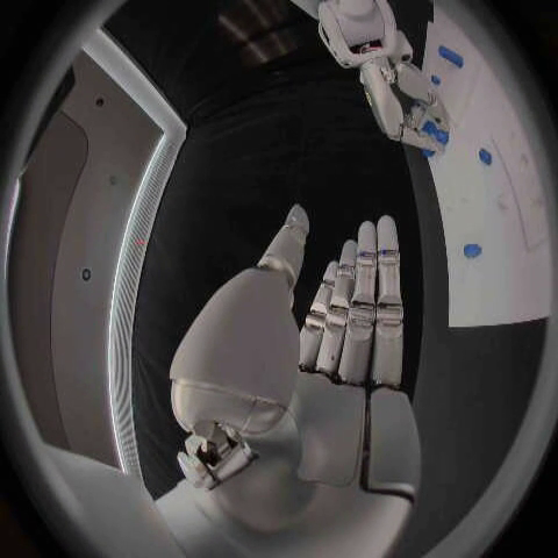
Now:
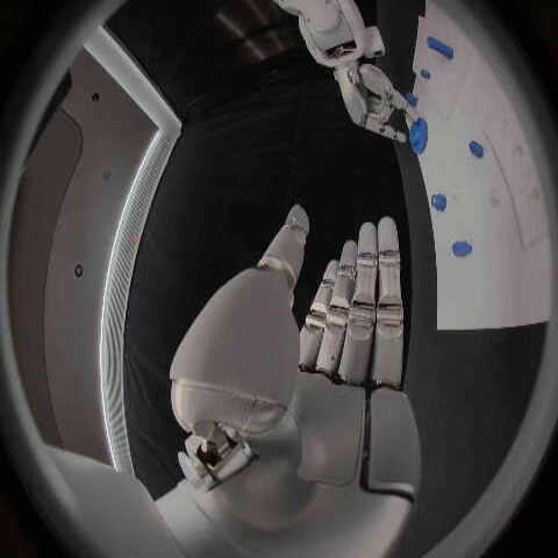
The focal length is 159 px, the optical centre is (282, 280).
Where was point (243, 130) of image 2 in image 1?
[249, 133]
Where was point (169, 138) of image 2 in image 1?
[174, 142]
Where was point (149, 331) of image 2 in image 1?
[156, 333]
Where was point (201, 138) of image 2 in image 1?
[207, 141]
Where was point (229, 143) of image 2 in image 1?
[235, 145]
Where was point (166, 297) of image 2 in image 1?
[174, 299]
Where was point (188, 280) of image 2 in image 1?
[197, 282]
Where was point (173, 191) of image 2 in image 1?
[180, 193]
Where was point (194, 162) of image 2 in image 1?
[200, 164]
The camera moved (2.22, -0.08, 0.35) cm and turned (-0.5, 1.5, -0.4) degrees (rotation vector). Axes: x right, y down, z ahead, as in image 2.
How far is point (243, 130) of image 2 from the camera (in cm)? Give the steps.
Match in image 1: (249, 133)
Lens distortion: too large to triangulate
Depth ≈ 100.6 cm
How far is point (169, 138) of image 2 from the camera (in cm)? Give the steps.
Match in image 1: (174, 142)
Lens distortion: too large to triangulate
Depth ≈ 119.5 cm
